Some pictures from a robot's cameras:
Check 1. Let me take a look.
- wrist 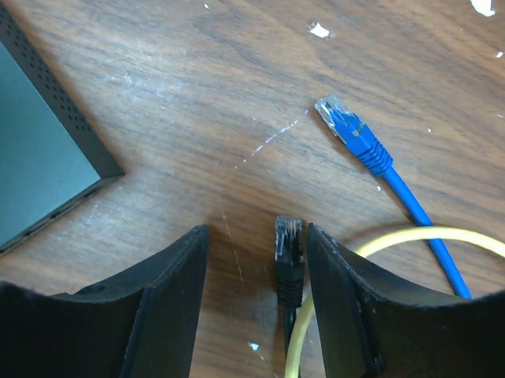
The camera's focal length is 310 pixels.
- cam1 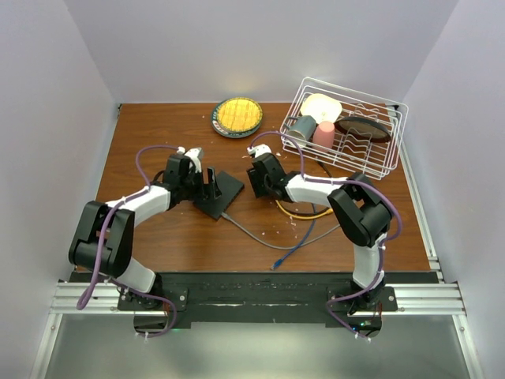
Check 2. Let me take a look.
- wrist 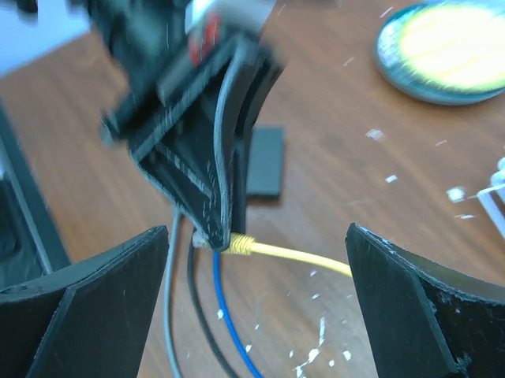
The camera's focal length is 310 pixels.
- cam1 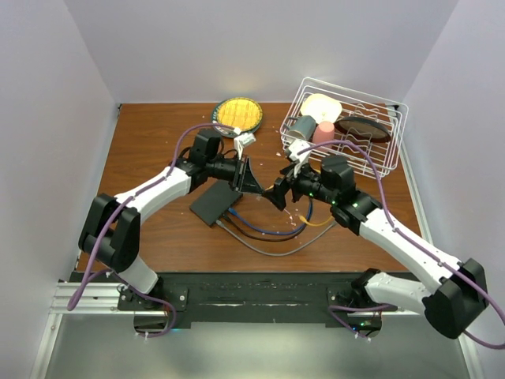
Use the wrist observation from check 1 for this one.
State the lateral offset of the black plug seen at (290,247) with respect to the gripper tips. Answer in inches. 0.6 in right.
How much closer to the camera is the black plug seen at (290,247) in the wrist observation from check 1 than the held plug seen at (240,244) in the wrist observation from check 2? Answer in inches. 2.4 in.
